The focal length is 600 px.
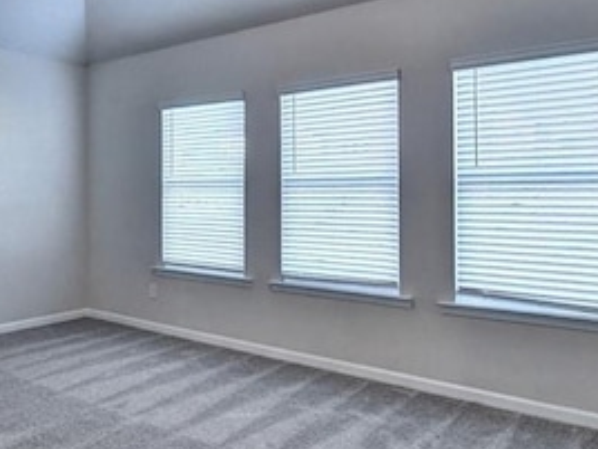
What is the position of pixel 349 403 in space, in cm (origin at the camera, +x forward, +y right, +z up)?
(397, 26, -110)

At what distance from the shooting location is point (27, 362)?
432 cm

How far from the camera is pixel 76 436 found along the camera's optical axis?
10.2ft

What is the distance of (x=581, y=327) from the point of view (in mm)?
3824

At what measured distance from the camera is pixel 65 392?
3.78m

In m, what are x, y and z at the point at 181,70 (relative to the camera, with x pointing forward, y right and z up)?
(5.26, -1.07, 1.39)

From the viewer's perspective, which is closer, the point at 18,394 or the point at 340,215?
the point at 18,394

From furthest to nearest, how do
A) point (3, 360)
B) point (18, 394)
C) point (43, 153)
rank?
point (43, 153) > point (3, 360) > point (18, 394)

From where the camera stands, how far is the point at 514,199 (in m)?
4.02

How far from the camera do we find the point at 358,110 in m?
4.48

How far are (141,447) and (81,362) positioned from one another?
5.24 feet

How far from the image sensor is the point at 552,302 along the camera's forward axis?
3960 millimetres

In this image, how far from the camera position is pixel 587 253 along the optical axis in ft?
12.6

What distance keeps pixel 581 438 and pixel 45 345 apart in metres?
3.75

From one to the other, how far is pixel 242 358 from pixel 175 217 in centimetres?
144

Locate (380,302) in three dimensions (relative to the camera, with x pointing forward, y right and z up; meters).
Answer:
(4.41, 0.50, -0.53)

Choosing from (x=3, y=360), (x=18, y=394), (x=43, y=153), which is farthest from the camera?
(x=43, y=153)

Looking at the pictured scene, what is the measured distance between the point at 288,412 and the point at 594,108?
2.42 metres

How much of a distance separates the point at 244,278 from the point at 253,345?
54 cm

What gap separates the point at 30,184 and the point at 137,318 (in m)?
1.67

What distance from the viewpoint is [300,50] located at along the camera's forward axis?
466cm

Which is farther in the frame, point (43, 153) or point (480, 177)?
point (43, 153)

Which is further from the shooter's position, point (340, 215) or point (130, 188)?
point (130, 188)
